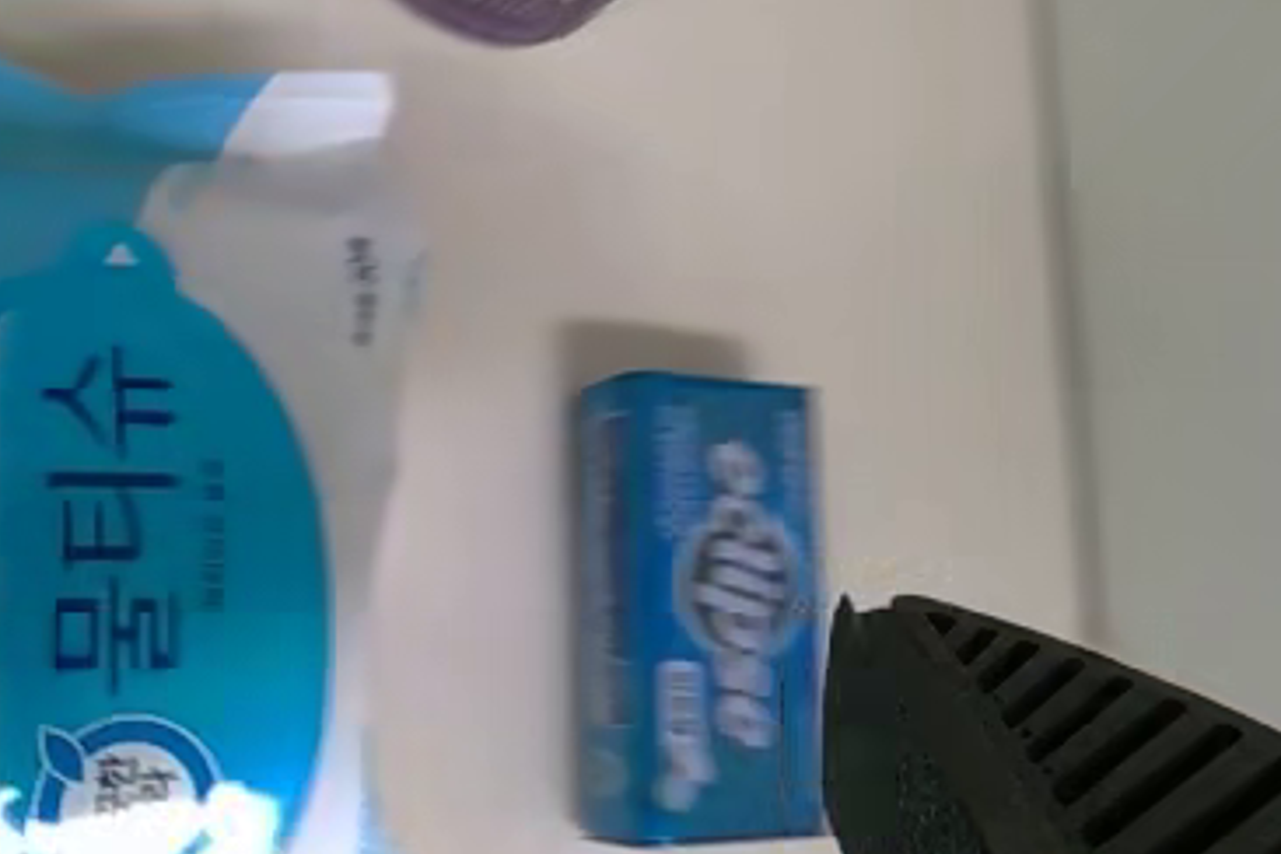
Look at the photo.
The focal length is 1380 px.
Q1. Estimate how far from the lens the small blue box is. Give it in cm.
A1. approximately 22.7 cm

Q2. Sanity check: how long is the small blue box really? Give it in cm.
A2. approximately 7.6 cm

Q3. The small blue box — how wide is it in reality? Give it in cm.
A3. approximately 4.1 cm

